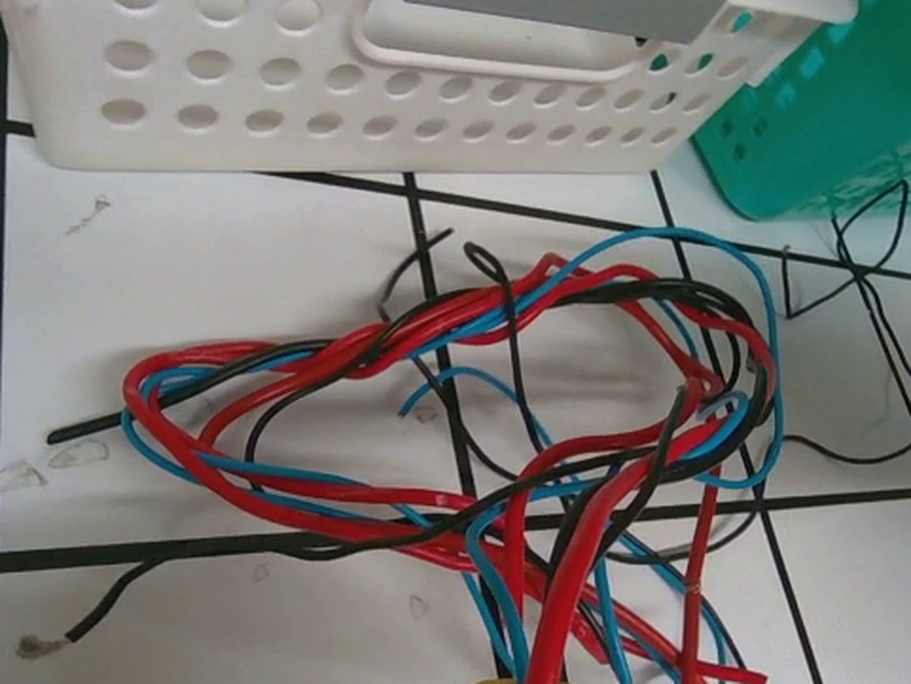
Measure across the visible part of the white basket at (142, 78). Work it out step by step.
Actual size: about 19.0 cm
Opposite edges: (23, 80), (747, 80)
Size in pixels = 747 - 23 = 724 px
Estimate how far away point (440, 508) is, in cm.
16.5
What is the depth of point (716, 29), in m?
0.192
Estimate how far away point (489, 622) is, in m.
0.173
